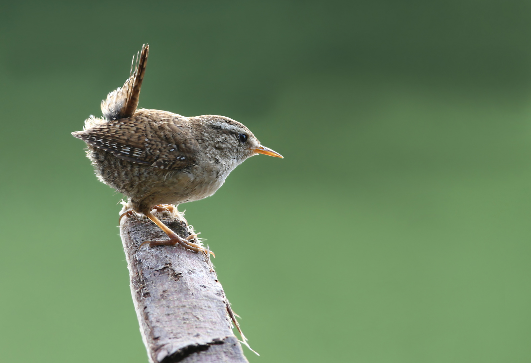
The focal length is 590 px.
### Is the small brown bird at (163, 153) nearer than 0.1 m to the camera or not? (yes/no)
No

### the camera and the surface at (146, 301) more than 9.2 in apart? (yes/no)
No

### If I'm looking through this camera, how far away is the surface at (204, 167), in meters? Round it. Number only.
0.21

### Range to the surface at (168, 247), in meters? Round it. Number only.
0.21

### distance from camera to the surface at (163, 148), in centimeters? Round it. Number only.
21

